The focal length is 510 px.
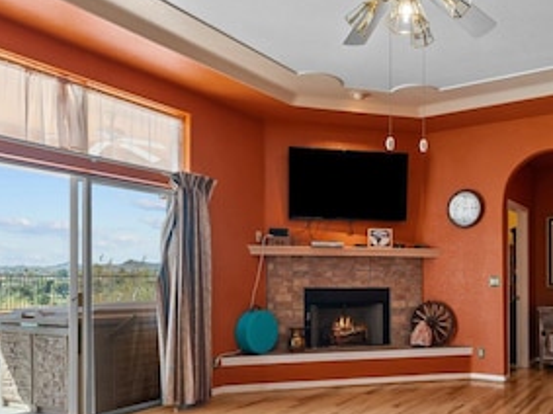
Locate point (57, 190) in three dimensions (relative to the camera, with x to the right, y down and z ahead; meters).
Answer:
(-1.65, -0.08, 4.68)

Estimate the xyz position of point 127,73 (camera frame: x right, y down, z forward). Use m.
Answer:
(-1.18, -1.10, 5.07)

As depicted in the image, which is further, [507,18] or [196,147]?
[196,147]

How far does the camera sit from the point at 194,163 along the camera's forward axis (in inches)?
218

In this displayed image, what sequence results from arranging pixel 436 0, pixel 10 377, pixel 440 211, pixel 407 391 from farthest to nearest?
pixel 440 211
pixel 407 391
pixel 10 377
pixel 436 0

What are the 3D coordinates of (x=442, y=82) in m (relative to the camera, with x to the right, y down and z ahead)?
(1.71, -1.25, 5.15)

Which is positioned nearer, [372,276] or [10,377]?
[10,377]

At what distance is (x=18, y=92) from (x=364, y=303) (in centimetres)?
388

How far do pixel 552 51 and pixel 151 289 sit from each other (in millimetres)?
4256

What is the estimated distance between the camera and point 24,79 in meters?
4.49

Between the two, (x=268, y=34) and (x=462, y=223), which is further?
(x=462, y=223)

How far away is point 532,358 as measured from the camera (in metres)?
6.45

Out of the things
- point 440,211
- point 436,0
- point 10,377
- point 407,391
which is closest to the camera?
point 436,0

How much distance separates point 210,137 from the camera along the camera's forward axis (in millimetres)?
5718

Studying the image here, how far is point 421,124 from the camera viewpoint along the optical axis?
20.0 feet

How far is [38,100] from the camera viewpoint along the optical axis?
14.9 ft

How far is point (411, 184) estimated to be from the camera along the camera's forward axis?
20.6ft

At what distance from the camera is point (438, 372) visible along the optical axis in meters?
5.57

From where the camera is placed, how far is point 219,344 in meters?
5.56

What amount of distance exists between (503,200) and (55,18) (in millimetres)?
4443

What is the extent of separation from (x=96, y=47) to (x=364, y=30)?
2.49 m

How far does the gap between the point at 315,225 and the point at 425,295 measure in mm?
1611

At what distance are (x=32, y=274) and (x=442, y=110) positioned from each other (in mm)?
4211
